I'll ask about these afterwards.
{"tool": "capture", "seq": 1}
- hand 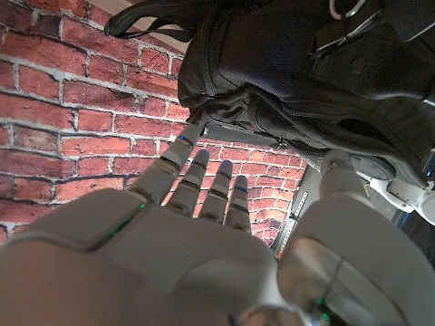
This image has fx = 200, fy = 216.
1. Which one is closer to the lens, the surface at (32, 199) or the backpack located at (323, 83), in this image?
backpack located at (323, 83)
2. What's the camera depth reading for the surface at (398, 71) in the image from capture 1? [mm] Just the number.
138
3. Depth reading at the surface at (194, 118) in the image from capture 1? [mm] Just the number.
424
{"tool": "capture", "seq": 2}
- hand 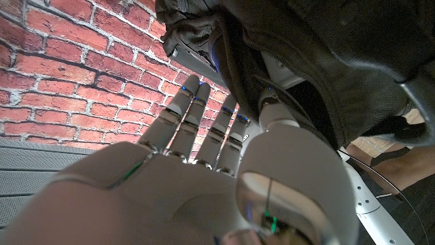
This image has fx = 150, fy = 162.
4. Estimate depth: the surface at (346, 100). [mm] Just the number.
165
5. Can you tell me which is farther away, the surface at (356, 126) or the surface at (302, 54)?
surface at (356, 126)
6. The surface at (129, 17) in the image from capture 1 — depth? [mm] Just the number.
403
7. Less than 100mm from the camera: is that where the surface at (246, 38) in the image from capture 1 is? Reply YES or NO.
NO
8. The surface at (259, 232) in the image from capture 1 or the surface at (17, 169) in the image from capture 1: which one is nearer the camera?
surface at (17, 169) in the image from capture 1
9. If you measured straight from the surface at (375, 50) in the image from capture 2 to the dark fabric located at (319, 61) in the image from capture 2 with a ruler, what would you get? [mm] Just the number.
29
